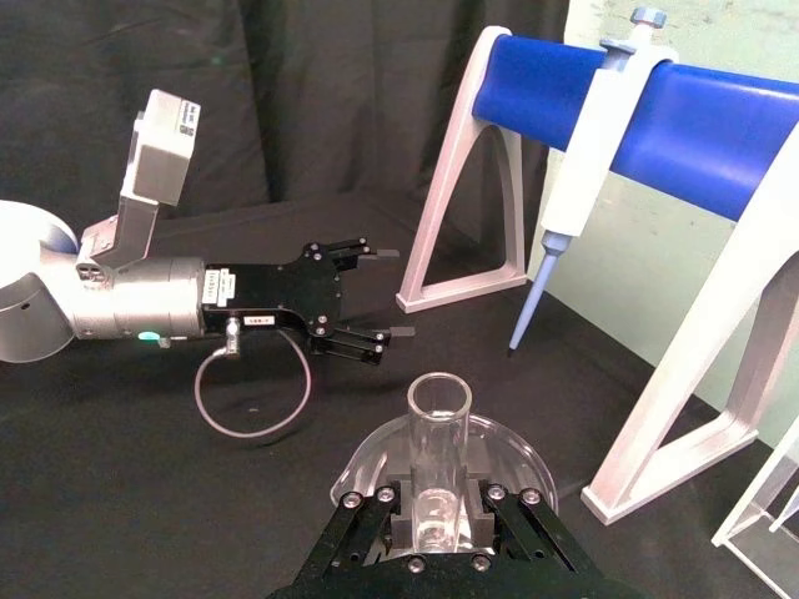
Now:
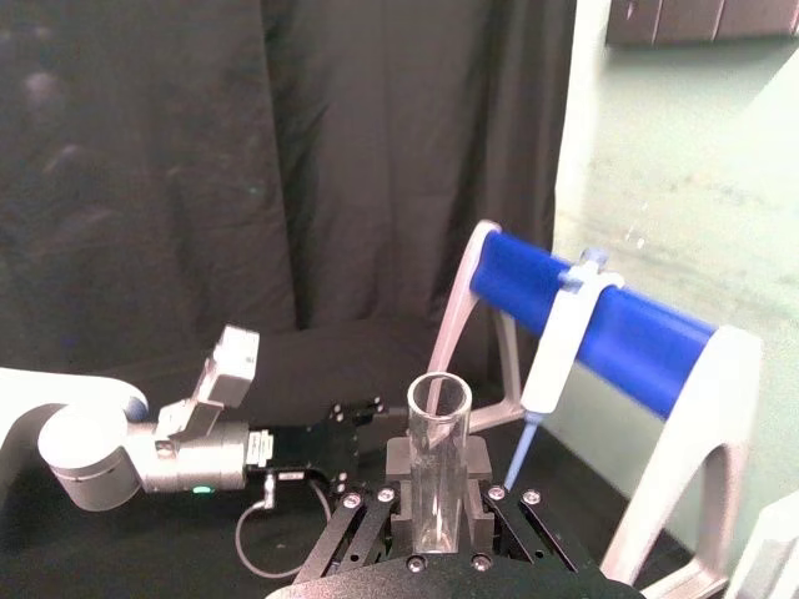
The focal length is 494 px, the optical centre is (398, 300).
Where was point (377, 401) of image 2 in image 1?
[363, 241]
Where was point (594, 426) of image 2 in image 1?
[592, 309]
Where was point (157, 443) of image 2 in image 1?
[81, 269]
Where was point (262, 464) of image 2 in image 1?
[222, 304]
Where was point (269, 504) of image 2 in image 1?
[232, 350]
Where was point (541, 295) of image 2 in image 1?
[565, 100]
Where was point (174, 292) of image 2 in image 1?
[121, 149]
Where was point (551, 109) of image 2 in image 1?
out of view
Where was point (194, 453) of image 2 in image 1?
[134, 289]
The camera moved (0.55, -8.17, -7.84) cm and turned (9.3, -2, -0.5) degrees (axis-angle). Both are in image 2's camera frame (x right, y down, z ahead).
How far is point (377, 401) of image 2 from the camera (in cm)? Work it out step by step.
Same point in image 1: (363, 241)
Lens distortion: small
With the camera's turn undone = (363, 241) rotated by (-9.3, 2, 0.5) degrees = (381, 321)
Shift in y = 321 - 401 = -80 px
Pixels from centre = 321 - 300 = 21 px
Depth = (focal length * move down - pixels from centre * move ahead) / shift = (494 * (-8.17) - 21 * (-7.84)) / (-80) = (-4035.98 - (-164.64)) / (-80) = -3871.34 / (-80) = 48.4 cm
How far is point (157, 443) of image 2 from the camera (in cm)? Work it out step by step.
Same point in image 1: (81, 269)
Lens distortion: small
With the camera's turn undone = (81, 269) rotated by (-9.3, 2, 0.5) degrees = (104, 347)
Shift in y = 347 - 443 = -96 px
Pixels from centre = 347 - 300 = 47 px
Depth = (focal length * move down - pixels from centre * move ahead) / shift = (494 * (-8.17) - 47 * (-7.84)) / (-96) = (-4035.98 - (-368.48)) / (-96) = -3667.5 / (-96) = 38.2 cm
